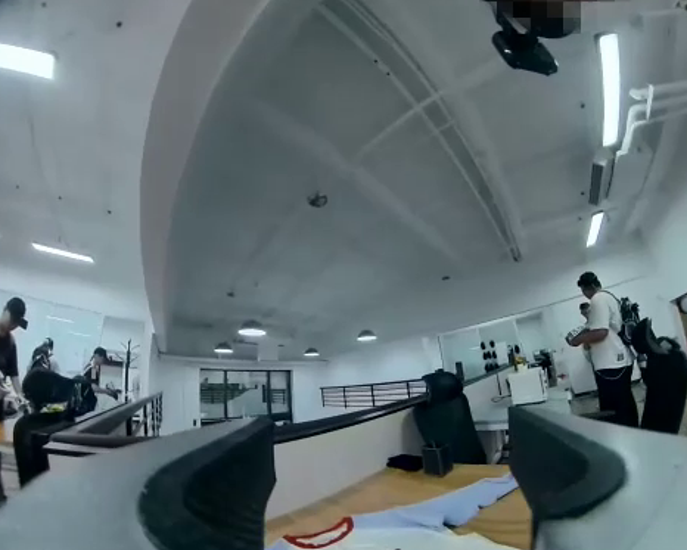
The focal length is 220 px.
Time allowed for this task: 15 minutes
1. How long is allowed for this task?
15 minutes
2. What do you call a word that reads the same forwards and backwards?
A word that reads the same both ways is called a palindrome.
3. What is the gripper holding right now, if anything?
Nothing, its jaws are open.
4. How far off is the light wooden table located at 370,496 from the black office chair located at 445,409? I need it in m. Digits only.
0.7
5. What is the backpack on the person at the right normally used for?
It is used for carrying belongings on someone's back.
6. depth check: the light wooden table located at 370,496 beyond the black office chair located at 445,409? Answer yes or no.
no
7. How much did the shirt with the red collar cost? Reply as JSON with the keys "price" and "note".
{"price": null, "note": "The photo doesn't show what the shirt cost, so I can't tell."}
